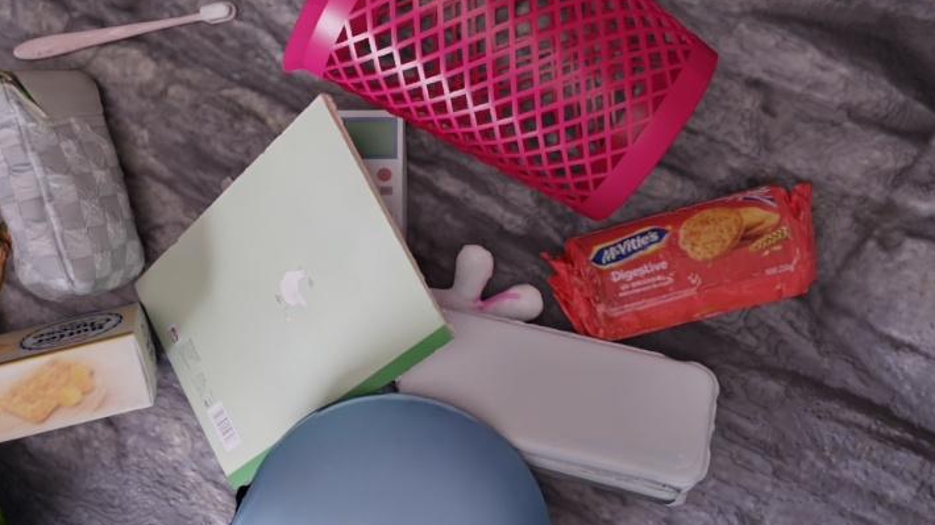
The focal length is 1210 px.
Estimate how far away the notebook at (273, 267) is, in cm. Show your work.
Opposite edges: (270, 142), (395, 379)
Actual span parallel to the image plane ≈ 18.7 cm
Span in pixels = √((395 - 270)² + (379 - 142)²) = 268 px
Distance = focal length · actual span / span in pixels = 1210 · 18.7 / 268 = 84.4 cm
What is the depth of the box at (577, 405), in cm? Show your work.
Opposite edges: (398, 377), (710, 458)
Actual span parallel to the image plane ≈ 22.2 cm
Span in pixels = √((710 - 398)² + (458 - 377)²) = 322 px
Distance = focal length · actual span / span in pixels = 1210 · 22.2 / 322 = 83.4 cm
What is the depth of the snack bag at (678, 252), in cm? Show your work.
Opposite edges: (553, 295), (814, 229)
Actual span parallel to the image plane ≈ 18.0 cm
Span in pixels = √((814 - 553)² + (295 - 229)²) = 269 px
Distance = focal length · actual span / span in pixels = 1210 · 18.0 / 269 = 81.0 cm
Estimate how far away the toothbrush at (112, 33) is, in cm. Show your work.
Opposite edges: (12, 54), (236, 9)
Actual span parallel to the image plane ≈ 17.0 cm
Span in pixels = √((236 - 12)² + (54 - 9)²) = 228 px
Distance = focal length · actual span / span in pixels = 1210 · 17.0 / 228 = 90.2 cm
